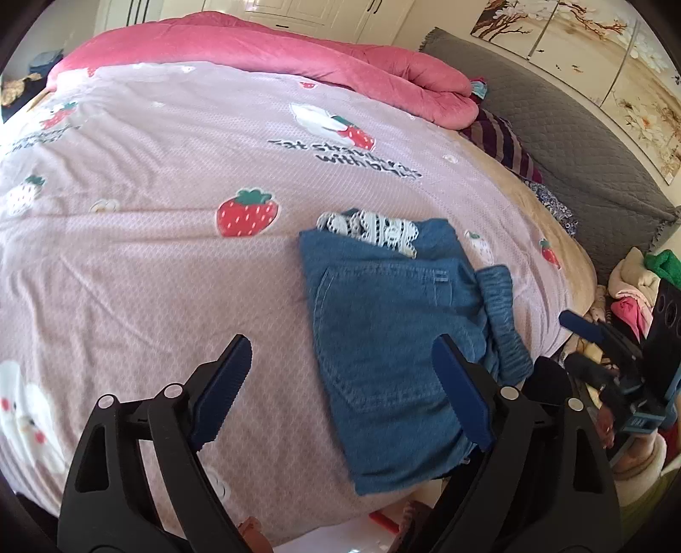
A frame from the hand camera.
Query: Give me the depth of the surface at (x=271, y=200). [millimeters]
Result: 246
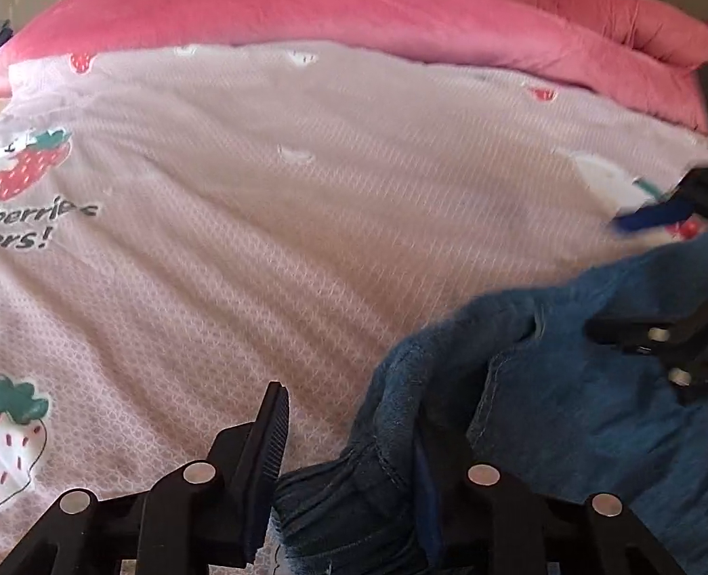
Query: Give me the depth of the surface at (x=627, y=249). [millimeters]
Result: 258
